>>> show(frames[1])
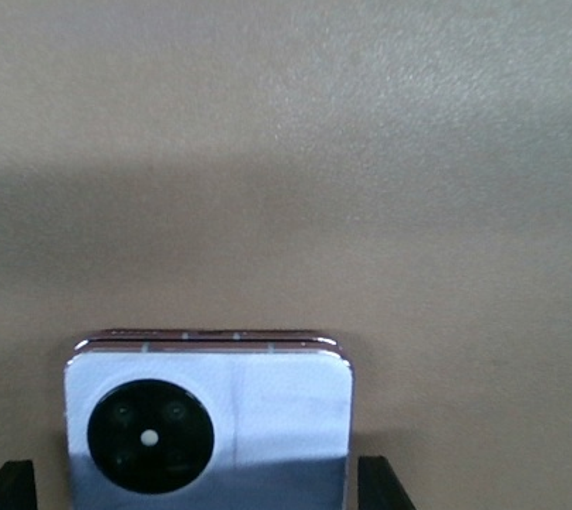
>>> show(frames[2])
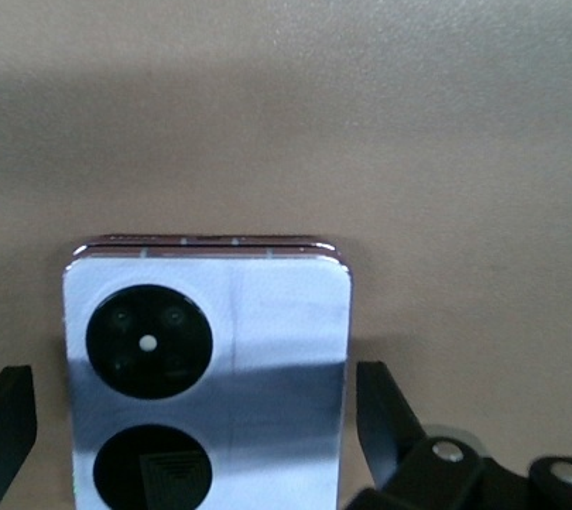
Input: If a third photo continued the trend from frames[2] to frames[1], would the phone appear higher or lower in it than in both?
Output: lower
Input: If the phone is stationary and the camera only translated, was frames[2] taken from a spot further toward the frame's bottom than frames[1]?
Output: yes
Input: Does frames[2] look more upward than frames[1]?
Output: no
